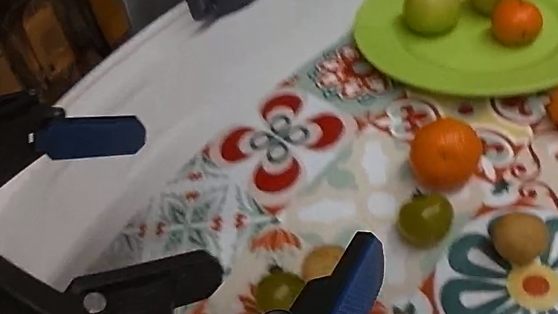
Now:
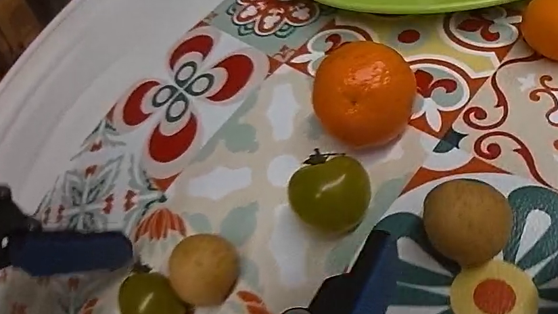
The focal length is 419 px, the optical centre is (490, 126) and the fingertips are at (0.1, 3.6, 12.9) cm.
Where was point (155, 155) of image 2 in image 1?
[262, 187]
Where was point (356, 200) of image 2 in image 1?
[447, 223]
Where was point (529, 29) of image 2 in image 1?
[554, 109]
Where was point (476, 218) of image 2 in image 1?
[528, 233]
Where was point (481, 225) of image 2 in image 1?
[531, 237]
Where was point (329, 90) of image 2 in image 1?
[427, 149]
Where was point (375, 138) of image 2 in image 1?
[453, 183]
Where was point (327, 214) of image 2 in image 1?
[427, 233]
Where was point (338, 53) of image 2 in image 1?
[430, 124]
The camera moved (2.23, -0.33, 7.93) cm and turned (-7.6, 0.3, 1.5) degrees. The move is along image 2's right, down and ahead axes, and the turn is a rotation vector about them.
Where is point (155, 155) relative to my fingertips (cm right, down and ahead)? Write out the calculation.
In image 1: (262, 187)
Lens distortion: too large to triangulate
Depth ≈ 15.9 cm
Right of the camera ≈ -16.7 cm
Down from the camera ≈ 1.4 cm
Offset = (right, down, depth) - fingertips = (-16.7, 1.4, 15.9) - (0.1, 3.6, 12.9) = (-16.8, -2.2, 3.0) cm
Between the fingers? no
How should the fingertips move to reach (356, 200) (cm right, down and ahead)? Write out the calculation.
In image 1: (447, 223)
Lens distortion: small
With the camera's turn undone = (447, 223) rotated by (7.6, -0.3, -1.5) degrees = (448, 167)
Parallax in x = 448 - 356 = 92 px
Pixels from centre = 448 - 490 = -42 px
Depth = (focal length · move right - pixels from centre · move ahead) / parallax = (419 · 2.23 - (-42) · 7.93) / 92 = (934.37 - (-333.06)) / 92 = 1267.43 / 92 = 13.8 cm
Right of the camera ≈ -4.6 cm
Down from the camera ≈ 2.6 cm
Offset = (right, down, depth) - fingertips = (-4.6, 2.6, 13.8) - (0.1, 3.6, 12.9) = (-4.7, -1.0, 0.9) cm
Between the fingers? maybe
